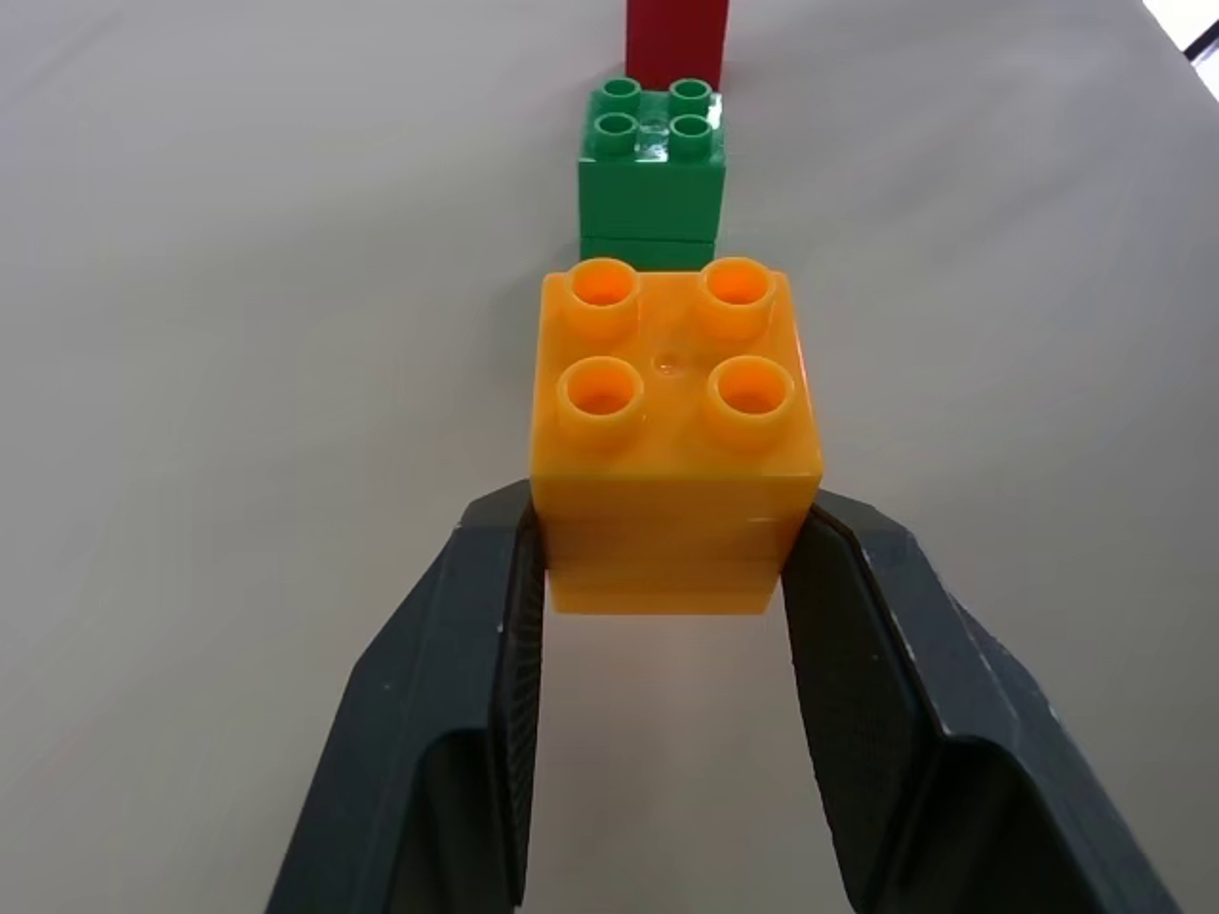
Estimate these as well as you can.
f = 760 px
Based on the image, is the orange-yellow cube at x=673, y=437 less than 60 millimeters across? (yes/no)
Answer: yes
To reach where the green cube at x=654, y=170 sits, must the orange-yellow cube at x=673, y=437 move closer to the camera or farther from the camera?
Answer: farther
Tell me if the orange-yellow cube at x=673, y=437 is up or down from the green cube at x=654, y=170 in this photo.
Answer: down
